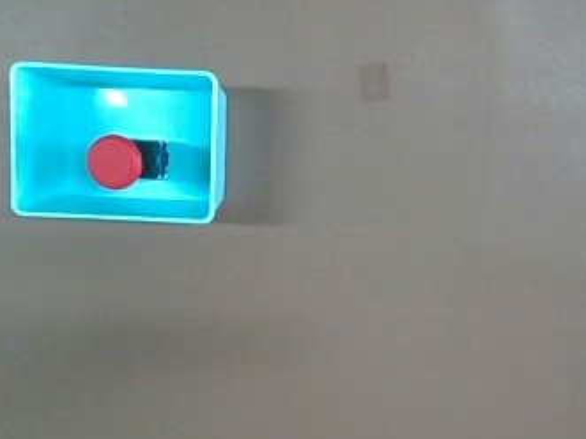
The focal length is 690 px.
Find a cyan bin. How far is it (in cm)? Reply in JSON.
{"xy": [215, 140], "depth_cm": 49.4}
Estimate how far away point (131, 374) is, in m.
0.57
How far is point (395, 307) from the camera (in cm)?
57.8
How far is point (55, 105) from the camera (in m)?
0.53
